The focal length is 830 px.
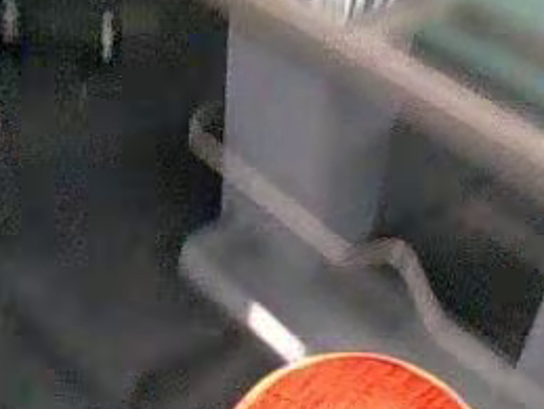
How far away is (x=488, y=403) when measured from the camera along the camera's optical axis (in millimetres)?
346

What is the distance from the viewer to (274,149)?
12.64 inches

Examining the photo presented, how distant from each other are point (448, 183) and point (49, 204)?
8.63 inches

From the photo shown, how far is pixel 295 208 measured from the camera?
32.8cm

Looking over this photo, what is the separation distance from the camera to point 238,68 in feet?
1.030

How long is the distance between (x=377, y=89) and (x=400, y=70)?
0.038ft

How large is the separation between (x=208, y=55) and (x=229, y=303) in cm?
23.3

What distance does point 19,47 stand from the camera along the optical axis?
367 millimetres

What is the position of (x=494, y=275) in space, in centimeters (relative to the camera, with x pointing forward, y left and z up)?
(41.6, -11.2, -3.6)

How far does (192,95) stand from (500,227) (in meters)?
0.201

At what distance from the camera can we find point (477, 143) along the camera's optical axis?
0.762ft

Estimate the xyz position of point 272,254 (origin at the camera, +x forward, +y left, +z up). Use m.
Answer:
(0.397, 0.000, -0.024)

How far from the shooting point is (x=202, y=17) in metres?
0.593

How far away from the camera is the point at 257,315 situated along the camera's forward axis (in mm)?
363

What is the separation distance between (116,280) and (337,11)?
183 mm

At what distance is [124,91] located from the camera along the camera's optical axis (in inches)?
19.96

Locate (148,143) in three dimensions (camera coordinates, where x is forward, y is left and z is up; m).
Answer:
(0.469, 0.070, 0.035)

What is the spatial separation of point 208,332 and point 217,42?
0.258 meters
